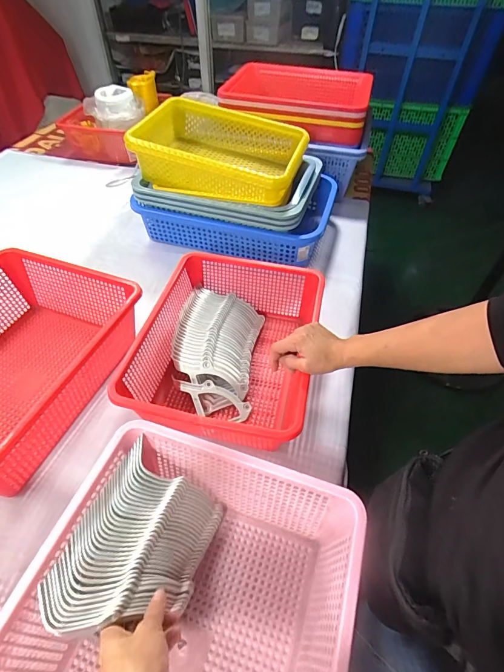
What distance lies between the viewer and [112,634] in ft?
1.142

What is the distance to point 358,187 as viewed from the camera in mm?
1109

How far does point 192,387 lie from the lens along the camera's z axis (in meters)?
0.609

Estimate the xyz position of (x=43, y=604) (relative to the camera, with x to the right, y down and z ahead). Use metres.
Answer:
(-0.201, 0.259, 0.353)

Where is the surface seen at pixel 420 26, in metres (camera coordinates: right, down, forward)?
(0.800, -1.472, 1.745)

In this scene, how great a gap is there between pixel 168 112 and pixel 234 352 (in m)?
0.648

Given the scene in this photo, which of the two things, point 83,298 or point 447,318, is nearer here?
point 447,318

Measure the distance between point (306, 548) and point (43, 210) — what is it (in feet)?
4.064

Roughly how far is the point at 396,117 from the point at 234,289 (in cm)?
196.7

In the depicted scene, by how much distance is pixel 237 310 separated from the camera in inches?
28.06

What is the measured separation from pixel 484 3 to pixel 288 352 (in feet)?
6.930

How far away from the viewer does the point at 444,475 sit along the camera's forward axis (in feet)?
1.334

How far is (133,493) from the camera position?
43.9 cm

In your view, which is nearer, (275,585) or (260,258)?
(275,585)

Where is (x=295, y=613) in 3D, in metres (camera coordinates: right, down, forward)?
(0.052, 0.332, 0.438)

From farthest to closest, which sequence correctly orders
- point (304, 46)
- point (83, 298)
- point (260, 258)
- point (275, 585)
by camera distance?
point (304, 46) → point (260, 258) → point (83, 298) → point (275, 585)

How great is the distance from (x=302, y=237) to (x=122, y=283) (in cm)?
37.5

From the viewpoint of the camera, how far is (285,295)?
0.728 meters

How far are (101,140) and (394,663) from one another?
4.593 ft

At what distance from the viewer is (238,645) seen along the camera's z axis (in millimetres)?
418

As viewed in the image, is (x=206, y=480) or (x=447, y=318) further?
(x=206, y=480)

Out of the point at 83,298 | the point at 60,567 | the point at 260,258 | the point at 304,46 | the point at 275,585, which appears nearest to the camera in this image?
the point at 60,567

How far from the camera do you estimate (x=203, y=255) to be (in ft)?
2.322
